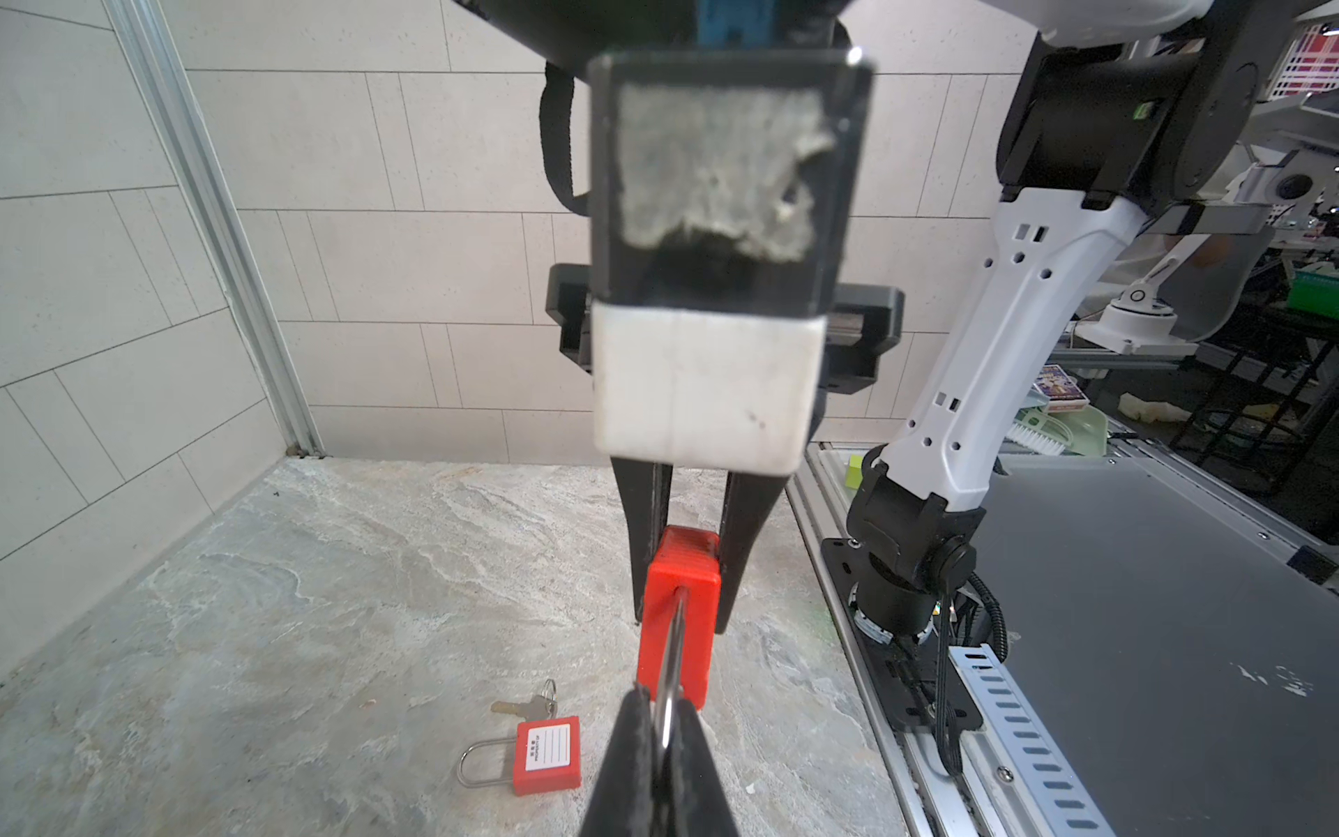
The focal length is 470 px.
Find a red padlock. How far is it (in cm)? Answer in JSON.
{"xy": [685, 565], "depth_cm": 13.4}
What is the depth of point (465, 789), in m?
0.331
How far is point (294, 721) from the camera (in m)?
0.371
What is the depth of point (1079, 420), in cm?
72.6
